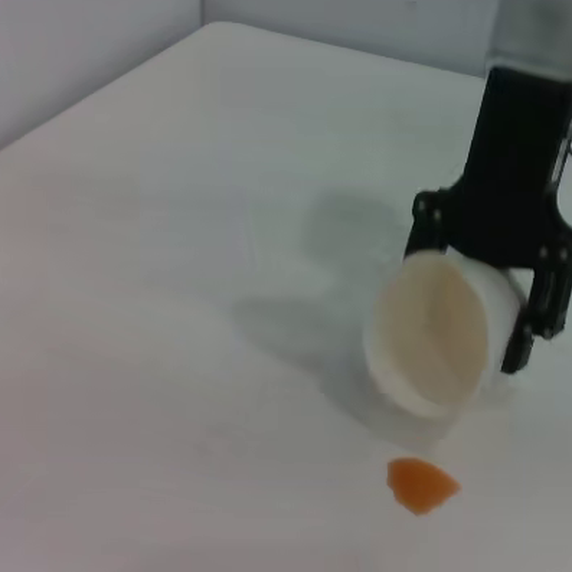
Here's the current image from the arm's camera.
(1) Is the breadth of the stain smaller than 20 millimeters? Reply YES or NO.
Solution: NO.
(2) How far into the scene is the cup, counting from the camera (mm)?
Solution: 435 millimeters.
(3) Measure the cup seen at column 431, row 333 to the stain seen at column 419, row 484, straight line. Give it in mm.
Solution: 74 millimeters.
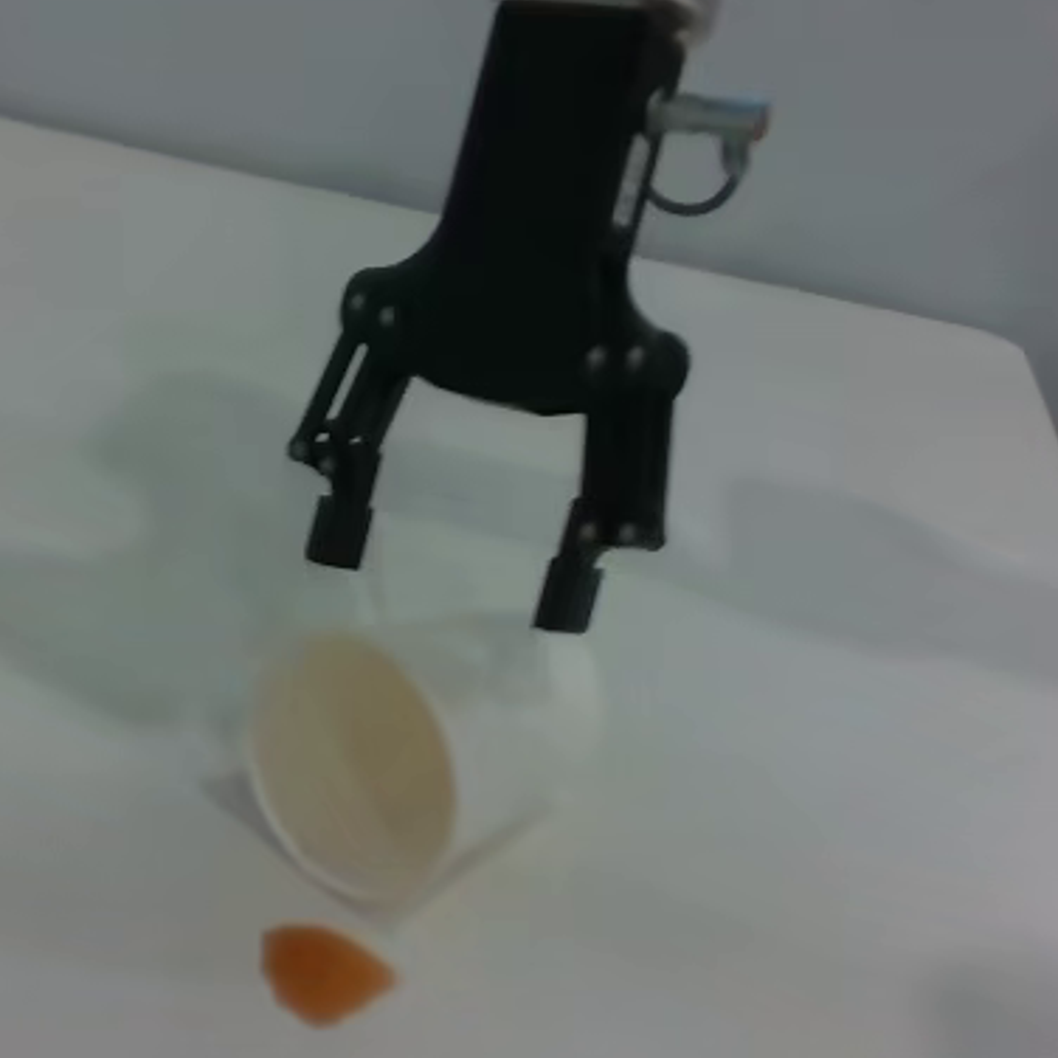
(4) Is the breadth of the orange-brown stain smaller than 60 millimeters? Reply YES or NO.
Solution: YES.
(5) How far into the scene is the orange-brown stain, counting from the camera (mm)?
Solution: 420 millimeters.
